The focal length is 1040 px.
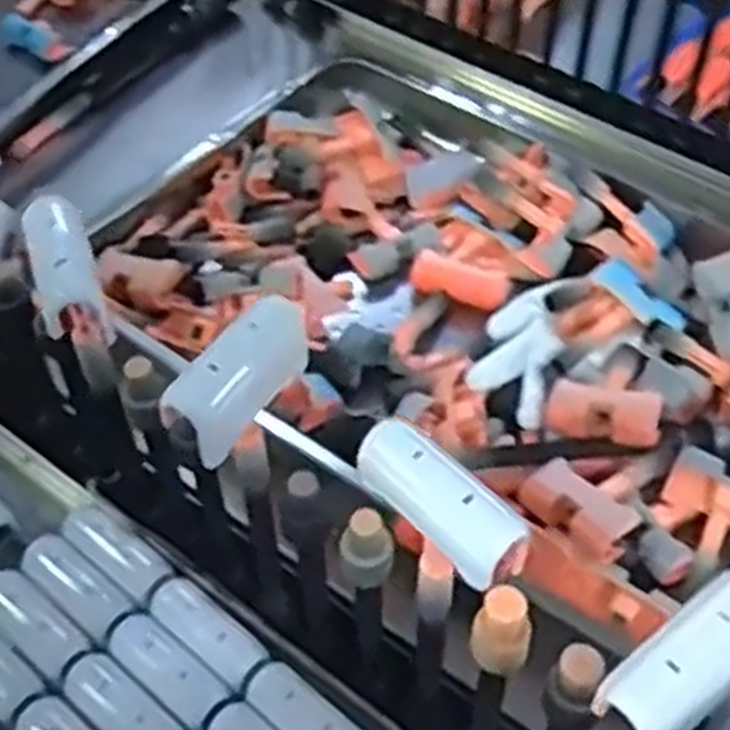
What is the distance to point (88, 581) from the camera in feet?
2.096

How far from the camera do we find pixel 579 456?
715mm

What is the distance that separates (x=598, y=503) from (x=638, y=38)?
0.491 metres

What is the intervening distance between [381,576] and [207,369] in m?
0.136

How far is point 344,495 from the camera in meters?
0.510

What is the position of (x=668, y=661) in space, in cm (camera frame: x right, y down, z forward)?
(10.7, 10.4, 36.9)

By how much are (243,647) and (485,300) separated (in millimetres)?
356

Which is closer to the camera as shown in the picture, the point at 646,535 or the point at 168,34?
the point at 646,535

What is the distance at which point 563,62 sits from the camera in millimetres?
1001

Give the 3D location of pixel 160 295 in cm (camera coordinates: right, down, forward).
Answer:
(-15.5, -5.4, 80.2)

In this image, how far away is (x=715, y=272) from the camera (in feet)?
2.520

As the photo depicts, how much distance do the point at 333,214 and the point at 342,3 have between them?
37.2cm

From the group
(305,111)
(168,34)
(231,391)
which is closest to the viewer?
(231,391)

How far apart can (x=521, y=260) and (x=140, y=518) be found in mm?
364

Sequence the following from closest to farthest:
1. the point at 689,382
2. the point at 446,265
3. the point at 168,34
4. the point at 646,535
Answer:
the point at 646,535, the point at 689,382, the point at 446,265, the point at 168,34

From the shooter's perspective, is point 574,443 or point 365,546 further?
point 574,443

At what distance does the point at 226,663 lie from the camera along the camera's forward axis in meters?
0.603

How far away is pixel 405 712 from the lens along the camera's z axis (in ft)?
1.983

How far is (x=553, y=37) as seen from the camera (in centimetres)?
100.2

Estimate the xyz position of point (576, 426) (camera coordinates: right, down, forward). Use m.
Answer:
(0.145, 0.042, 0.712)

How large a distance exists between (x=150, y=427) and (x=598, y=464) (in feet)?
1.015

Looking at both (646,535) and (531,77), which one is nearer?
(646,535)

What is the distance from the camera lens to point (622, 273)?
0.786 meters
